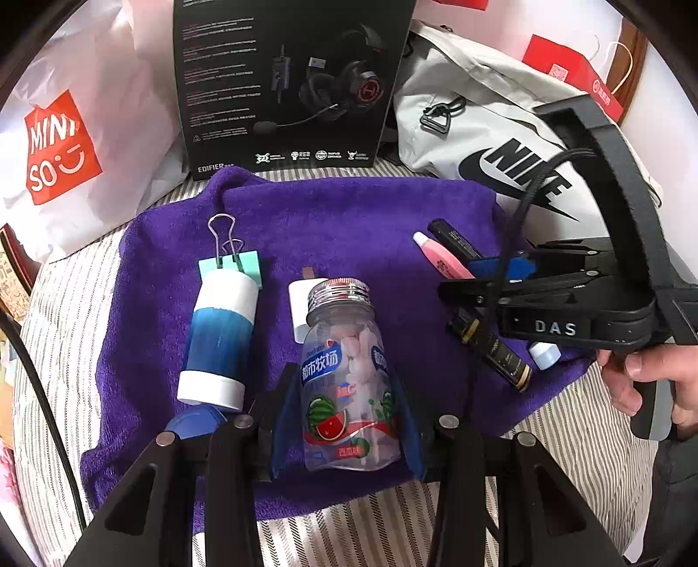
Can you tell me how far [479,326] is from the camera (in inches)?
6.84

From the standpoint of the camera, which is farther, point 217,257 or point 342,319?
point 217,257

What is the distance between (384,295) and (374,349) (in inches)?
3.70

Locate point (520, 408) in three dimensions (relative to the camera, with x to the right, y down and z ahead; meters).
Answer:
(0.119, 0.071, 0.143)

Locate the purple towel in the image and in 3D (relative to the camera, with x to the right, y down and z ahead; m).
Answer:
(349, 210), at (0.003, -0.079, 0.218)

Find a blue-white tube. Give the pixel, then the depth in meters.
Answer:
(218, 340), 0.121 meters

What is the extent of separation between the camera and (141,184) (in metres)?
0.180

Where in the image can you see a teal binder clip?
(231, 266)

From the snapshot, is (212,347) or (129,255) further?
(129,255)

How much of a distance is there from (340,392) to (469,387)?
109mm

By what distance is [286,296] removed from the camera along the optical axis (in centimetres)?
17.7

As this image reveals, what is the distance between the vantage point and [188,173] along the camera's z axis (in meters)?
0.234

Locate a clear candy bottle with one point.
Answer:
(349, 384)

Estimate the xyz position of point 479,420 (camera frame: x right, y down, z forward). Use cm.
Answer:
(8.7, 7.6, 14.6)

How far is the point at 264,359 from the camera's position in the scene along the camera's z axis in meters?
0.152

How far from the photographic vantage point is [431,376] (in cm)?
16.2

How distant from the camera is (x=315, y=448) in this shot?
3.37 inches

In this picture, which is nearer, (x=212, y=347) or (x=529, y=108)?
(x=212, y=347)

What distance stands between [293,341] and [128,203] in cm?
21.1

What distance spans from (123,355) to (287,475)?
4.52 inches

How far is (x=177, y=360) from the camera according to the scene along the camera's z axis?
0.465 feet
